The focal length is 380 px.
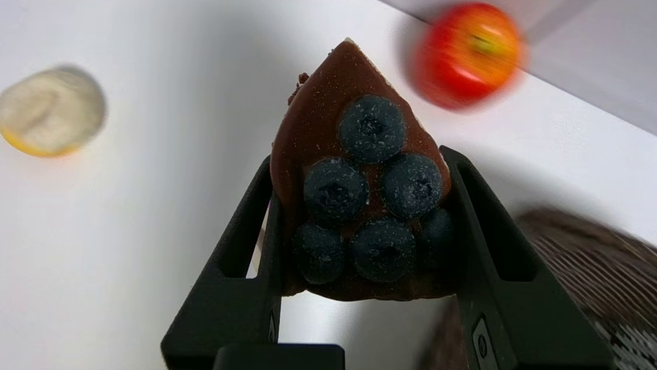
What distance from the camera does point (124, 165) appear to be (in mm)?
300

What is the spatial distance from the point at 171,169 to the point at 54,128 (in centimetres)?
8.3

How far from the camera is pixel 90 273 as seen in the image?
0.287m

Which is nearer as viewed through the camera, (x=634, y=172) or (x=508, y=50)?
(x=508, y=50)

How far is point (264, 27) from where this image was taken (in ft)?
1.084

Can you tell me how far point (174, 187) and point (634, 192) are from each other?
417 mm

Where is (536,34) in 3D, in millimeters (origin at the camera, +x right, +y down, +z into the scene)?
(174, -126, 313)

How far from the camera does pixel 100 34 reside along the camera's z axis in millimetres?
310

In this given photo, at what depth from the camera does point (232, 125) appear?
0.315 m

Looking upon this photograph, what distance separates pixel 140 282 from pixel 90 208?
69 millimetres

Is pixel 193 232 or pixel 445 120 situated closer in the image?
pixel 193 232

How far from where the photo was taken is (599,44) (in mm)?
297

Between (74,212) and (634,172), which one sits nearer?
(74,212)

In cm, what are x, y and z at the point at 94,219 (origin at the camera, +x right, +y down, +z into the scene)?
(-18.0, 2.7, 29.2)

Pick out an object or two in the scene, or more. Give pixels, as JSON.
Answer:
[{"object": "cake slice", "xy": [361, 181]}]

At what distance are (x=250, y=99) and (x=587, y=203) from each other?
12.54 inches

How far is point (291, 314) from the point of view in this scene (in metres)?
0.304

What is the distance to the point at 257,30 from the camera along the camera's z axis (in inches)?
12.95
